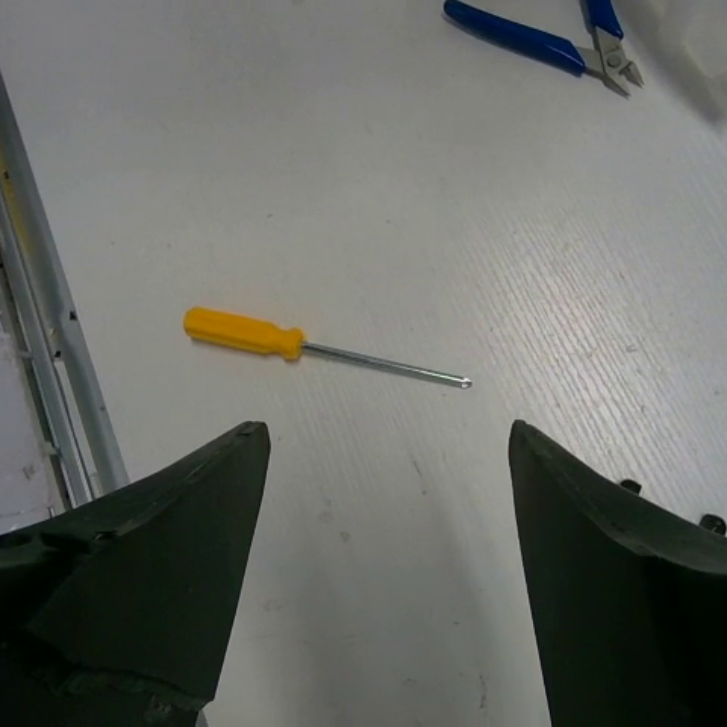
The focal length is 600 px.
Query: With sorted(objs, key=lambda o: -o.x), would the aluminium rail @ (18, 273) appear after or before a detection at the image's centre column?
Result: after
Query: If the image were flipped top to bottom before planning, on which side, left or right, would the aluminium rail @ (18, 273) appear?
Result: left
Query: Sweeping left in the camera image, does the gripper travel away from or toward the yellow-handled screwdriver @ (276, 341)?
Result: toward
